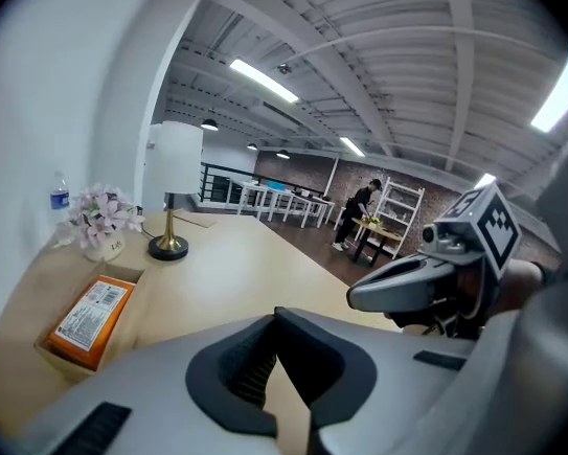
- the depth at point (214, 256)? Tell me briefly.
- From the viewpoint of this photo, point (214, 256) is 49.9 cm away.
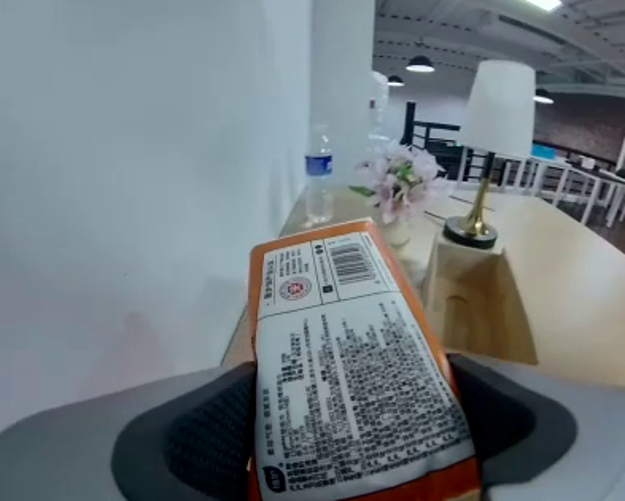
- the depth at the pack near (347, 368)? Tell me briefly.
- From the viewpoint of this photo, the pack near (347, 368) is 8.0 cm away.
